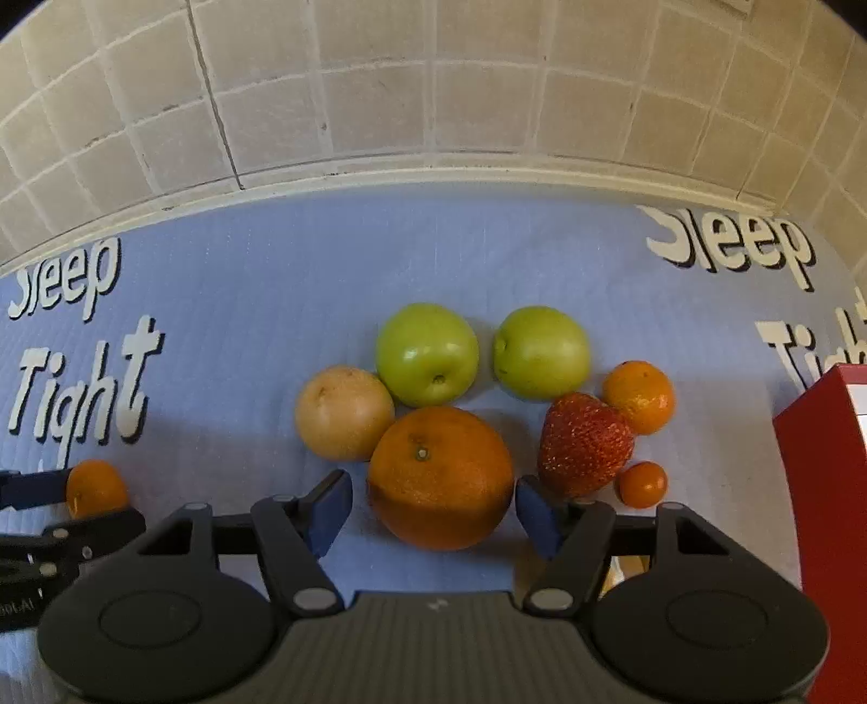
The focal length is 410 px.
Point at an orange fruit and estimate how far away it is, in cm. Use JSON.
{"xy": [440, 482], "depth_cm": 13.8}
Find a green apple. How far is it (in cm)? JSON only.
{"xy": [426, 345], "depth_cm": 17.7}
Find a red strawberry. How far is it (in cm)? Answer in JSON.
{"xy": [588, 441], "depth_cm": 16.5}
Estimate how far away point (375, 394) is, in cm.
17.1
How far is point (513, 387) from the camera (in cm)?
19.4
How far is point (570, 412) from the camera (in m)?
0.173
